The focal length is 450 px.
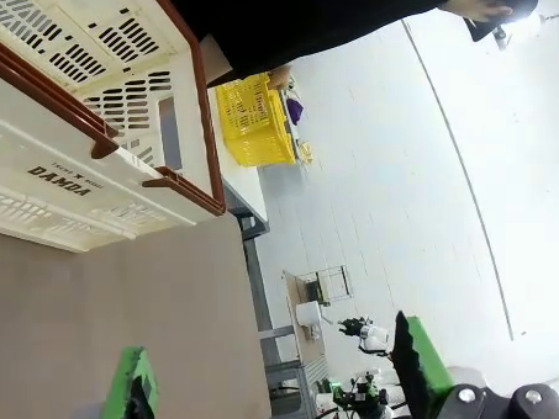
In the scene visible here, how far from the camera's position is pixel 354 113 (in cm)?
487.4

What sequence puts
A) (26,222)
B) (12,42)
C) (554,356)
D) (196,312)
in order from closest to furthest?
(26,222) → (12,42) → (196,312) → (554,356)

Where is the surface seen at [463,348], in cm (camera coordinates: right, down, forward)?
(188.5, 138.2, 415.0)

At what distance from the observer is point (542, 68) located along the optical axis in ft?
14.485

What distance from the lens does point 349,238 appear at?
4.633 metres

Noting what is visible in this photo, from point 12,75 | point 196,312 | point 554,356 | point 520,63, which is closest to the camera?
point 12,75

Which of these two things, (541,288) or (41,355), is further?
(541,288)

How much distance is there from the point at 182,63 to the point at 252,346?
0.839 meters

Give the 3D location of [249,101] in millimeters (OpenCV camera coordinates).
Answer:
(-97, -363, 1475)

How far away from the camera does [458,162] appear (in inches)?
177.81

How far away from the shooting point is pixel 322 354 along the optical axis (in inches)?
119.26

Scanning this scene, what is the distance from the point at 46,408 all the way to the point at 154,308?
12.37 inches

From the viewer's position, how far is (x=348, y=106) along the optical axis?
4.904 metres

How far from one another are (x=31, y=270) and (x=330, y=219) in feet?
14.295

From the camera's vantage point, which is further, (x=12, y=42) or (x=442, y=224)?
(x=442, y=224)

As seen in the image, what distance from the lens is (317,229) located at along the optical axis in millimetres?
4725

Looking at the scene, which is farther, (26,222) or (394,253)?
(394,253)

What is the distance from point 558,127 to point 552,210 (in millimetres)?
943

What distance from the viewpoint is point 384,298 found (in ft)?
14.541

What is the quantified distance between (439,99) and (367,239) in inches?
69.60

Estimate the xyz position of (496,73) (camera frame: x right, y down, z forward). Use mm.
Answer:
(2480, -1562, 4551)

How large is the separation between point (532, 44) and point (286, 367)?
455.3cm

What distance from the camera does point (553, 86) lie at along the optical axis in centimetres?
435.8
